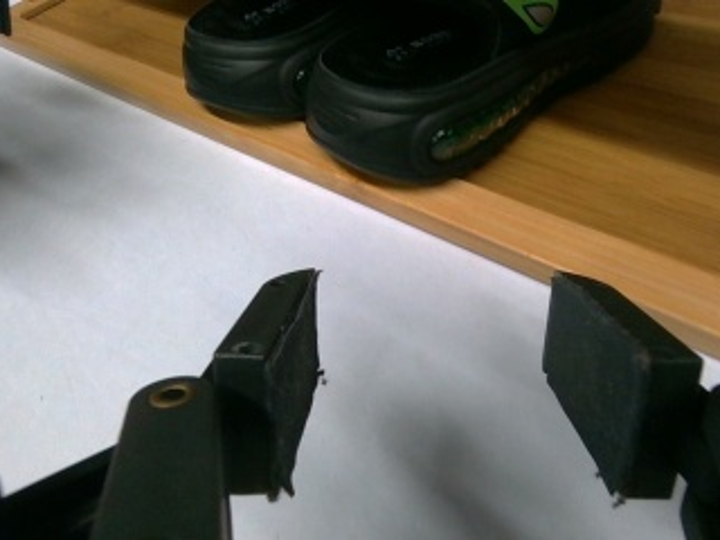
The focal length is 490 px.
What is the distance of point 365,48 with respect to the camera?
0.579 feet

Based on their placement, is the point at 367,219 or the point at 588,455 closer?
the point at 588,455

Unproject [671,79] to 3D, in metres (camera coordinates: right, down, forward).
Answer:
(0.127, -0.077, 0.191)

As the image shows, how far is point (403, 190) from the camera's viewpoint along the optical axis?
172 mm

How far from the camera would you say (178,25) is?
0.288 metres

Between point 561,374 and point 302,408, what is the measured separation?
0.161 ft

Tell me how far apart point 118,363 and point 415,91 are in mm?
129

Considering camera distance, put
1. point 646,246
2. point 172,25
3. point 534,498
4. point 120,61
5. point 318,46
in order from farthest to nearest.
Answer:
point 172,25
point 120,61
point 318,46
point 646,246
point 534,498

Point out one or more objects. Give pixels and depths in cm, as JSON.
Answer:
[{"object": "sandals", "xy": [437, 68], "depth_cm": 16.1}]

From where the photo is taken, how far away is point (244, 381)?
0.227ft

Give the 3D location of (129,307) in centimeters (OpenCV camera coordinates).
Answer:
(-8.1, 1.3, 17.5)

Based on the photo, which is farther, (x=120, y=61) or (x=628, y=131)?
(x=120, y=61)

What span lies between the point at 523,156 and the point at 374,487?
12.6 cm

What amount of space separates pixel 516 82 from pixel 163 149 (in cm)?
15.6

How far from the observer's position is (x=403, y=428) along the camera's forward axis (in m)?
0.132

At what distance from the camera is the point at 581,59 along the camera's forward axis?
0.596 ft

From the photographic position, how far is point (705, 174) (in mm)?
160

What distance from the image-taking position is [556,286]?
3.64 inches
